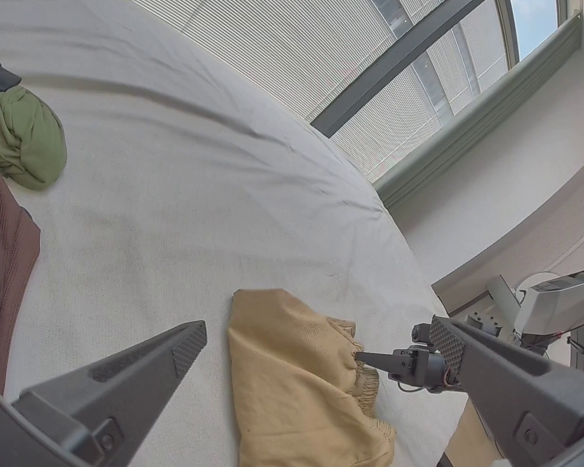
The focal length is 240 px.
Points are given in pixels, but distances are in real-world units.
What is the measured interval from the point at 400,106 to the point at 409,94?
0.322 ft

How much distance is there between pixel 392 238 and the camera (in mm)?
1033

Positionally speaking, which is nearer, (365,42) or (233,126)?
(233,126)

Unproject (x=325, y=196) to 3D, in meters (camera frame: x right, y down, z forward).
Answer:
(0.106, -0.116, 0.741)

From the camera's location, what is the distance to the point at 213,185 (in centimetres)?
39.8

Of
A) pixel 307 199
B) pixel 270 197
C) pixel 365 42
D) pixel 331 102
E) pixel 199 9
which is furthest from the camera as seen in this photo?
pixel 331 102

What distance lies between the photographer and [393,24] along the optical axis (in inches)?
38.17

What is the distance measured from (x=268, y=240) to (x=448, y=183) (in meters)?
1.958

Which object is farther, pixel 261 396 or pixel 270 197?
pixel 270 197

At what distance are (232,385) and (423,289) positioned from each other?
930 millimetres

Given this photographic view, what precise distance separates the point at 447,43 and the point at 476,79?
0.500 meters

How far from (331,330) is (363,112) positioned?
142.0 centimetres

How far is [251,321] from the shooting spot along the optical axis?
0.910 ft

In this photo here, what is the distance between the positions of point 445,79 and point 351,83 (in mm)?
716

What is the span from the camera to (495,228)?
1478 millimetres

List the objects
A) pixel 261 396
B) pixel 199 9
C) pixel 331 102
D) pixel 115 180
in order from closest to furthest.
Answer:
pixel 261 396
pixel 115 180
pixel 199 9
pixel 331 102

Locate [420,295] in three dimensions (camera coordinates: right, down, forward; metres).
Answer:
(0.476, 0.246, 0.823)

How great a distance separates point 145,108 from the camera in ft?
1.191

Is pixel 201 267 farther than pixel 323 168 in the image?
No

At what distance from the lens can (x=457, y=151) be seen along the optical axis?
1.614 metres

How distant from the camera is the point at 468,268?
1.747 metres

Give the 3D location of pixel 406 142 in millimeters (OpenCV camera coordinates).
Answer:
(876, -683, 1617)

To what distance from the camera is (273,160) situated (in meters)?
0.622
